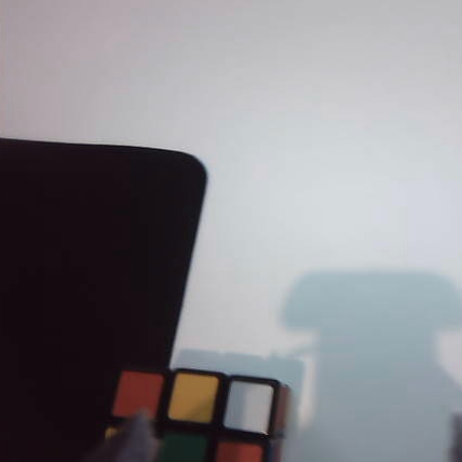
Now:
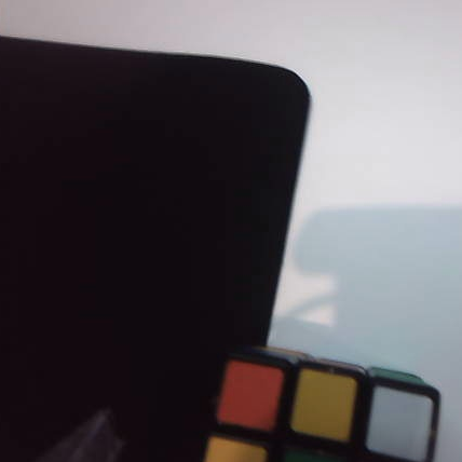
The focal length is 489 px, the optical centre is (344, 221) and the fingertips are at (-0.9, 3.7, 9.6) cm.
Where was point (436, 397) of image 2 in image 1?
[277, 386]
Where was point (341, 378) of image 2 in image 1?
[206, 377]
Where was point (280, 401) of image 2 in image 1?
[160, 397]
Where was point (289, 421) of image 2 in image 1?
[167, 411]
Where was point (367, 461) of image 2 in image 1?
[224, 435]
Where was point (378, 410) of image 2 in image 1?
[233, 398]
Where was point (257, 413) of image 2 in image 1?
[142, 407]
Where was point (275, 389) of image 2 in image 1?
[157, 389]
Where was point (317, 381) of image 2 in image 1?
[188, 381]
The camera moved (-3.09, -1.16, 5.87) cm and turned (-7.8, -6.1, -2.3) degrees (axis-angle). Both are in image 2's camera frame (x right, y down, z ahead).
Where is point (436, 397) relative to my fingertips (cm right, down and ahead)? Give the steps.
In image 1: (277, 386)
Lens distortion: small
Without the rotation = (277, 386) rotated by (7.8, 6.1, 2.3) degrees = (326, 312)
Disparity in x = 326 − 436 = -110 px
Pixels from centre = 326 − 344 = -18 px
Depth = (focal length × move right − pixels from centre × move ahead) ÷ disparity = (489 × (-3.09) − (-18) × 5.87) ÷ (-110) = (-1511.01 − (-105.66)) ÷ (-110) = -1405.35 ÷ (-110) = 12.8 cm
Right of the camera = (x − centre x) × depth ÷ focal length = (436 − 344) × 12.8 ÷ 489 = 2.4 cm
Down from the camera = (y − centre y) × depth ÷ focal length = (397 − 221) × 12.8 ÷ 489 = 4.6 cm
From the fingertips = (right, down, depth) − fingertips = (2.4, 4.6, 12.8) − (-0.9, 3.7, 9.6) = (3.3, 0.9, 3.2) cm
If I closed now, would that point be between the fingertips? no
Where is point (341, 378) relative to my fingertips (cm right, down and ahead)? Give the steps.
In image 1: (206, 377)
Lens distortion: small
Without the rotation = (206, 377) rotated by (7.8, 6.1, 2.3) degrees = (260, 299)
Disparity in x = 260 − 341 = -81 px
Pixels from centre = 260 − 344 = -84 px
Depth = (focal length × move right − pixels from centre × move ahead) ÷ disparity = (489 × (-3.09) − (-84) × 5.87) ÷ (-81) = (-1511.01 − (-493.08)) ÷ (-81) = -1017.93 ÷ (-81) = 12.6 cm
Right of the camera = (x − centre x) × depth ÷ focal length = (341 − 344) × 12.6 ÷ 489 = -0.1 cm
Down from the camera = (y − centre y) × depth ÷ focal length = (378 − 221) × 12.6 ÷ 489 = 4.0 cm
From the fingertips = (right, down, depth) − fingertips = (-0.1, 4.0, 12.6) − (-0.9, 3.7, 9.6) = (0.8, 0.3, 3.0) cm
If I closed now, would that point be between the fingertips? no
